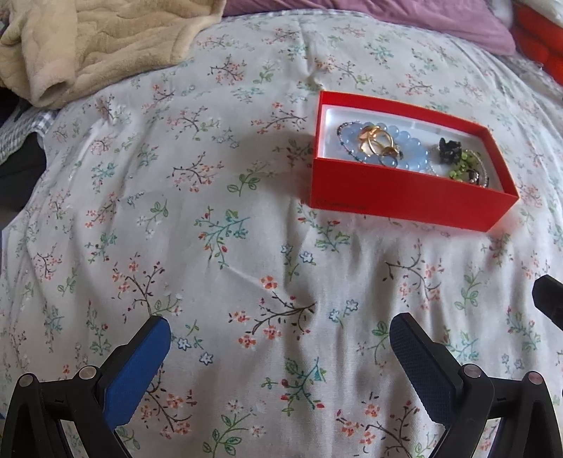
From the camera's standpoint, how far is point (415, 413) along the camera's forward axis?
129mm

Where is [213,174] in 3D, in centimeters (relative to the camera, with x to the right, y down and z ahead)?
(-6.4, -5.8, 23.1)

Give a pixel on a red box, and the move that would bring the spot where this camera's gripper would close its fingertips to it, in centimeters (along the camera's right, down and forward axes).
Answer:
[404, 197], offset (9.4, -6.5, 5.0)

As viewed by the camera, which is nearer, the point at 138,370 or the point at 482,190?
the point at 138,370

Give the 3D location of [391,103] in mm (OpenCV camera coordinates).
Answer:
(101, -124, 202)

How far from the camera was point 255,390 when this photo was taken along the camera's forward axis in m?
0.15

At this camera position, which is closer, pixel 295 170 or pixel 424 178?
pixel 424 178

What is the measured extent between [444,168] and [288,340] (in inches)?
7.52

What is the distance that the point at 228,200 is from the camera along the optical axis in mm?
215

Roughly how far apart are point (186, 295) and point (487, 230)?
0.27 m

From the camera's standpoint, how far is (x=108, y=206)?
0.797 ft

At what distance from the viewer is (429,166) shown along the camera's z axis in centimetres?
18.9

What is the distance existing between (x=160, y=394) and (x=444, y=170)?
0.941ft

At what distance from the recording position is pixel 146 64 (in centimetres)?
32.0

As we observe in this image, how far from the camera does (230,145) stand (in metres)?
0.25

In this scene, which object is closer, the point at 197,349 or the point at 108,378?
the point at 108,378

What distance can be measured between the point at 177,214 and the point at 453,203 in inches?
9.19

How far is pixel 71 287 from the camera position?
19.7 cm
